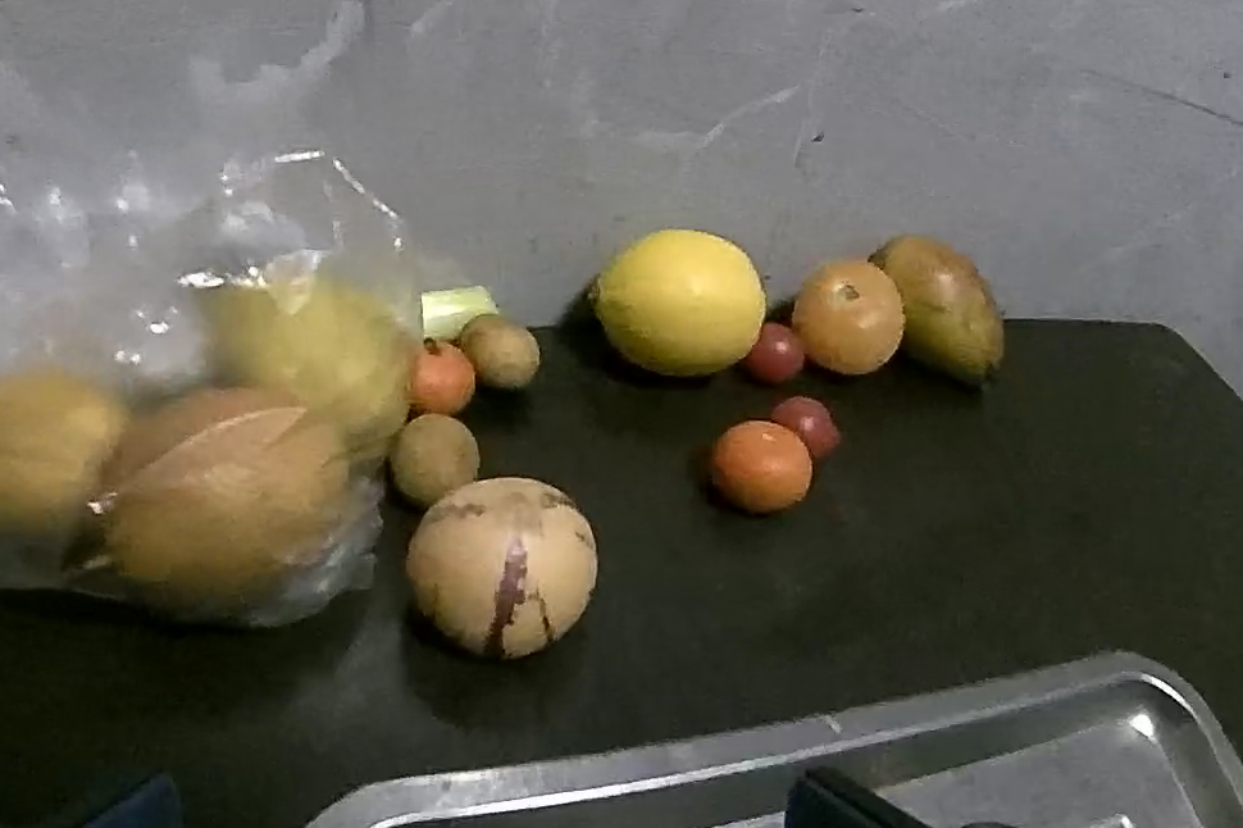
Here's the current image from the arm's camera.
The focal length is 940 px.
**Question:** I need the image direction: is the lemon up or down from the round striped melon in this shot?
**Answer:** up

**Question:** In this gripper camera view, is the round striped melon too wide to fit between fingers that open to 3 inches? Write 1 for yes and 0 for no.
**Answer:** 0

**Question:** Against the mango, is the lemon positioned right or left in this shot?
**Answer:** left

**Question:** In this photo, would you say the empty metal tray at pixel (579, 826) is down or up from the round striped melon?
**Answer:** down

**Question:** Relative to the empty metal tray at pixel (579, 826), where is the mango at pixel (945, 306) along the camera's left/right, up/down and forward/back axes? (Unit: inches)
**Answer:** right by 6.4, then up by 6.0, then forward by 5.6

